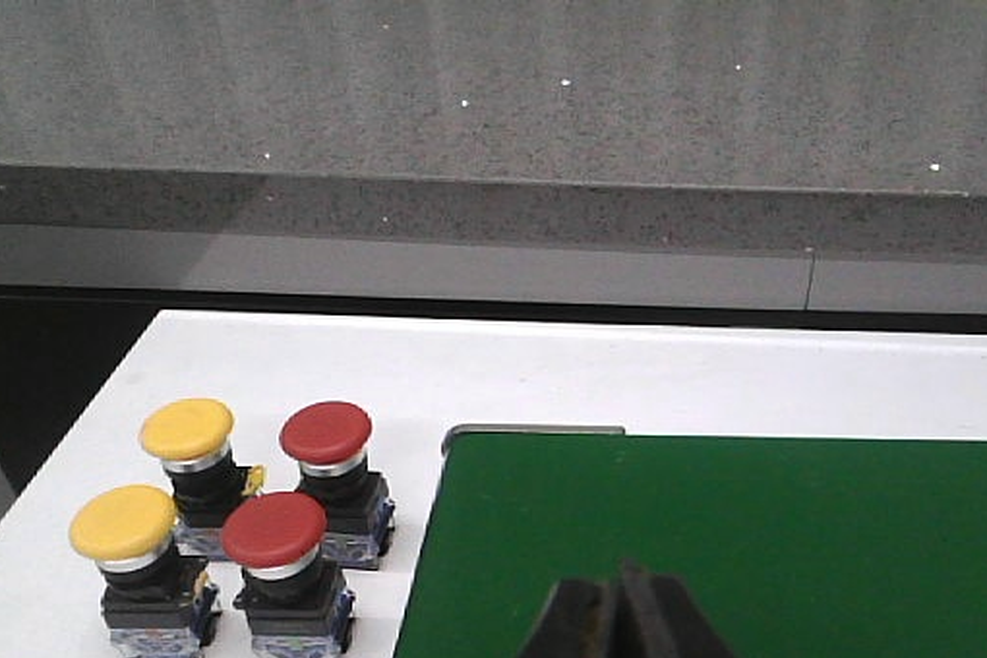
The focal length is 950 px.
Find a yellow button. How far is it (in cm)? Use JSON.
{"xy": [120, 523], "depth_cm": 36.3}
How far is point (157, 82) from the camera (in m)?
0.659
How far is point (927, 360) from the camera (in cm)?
56.9
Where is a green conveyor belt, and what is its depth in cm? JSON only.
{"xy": [947, 598], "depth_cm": 34.3}
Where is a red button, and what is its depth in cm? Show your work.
Pixel: (271, 531)
Endpoints: (224, 538), (325, 522)
Span in pixels = sqrt((325 - 224)^2 + (538 - 522)^2) = 102 px
Physical span ≈ 3.7 cm
Distance from the camera = focal length * physical span / span in pixels = 950 * 3.7 / 102 = 34.5 cm
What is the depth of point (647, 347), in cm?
58.1
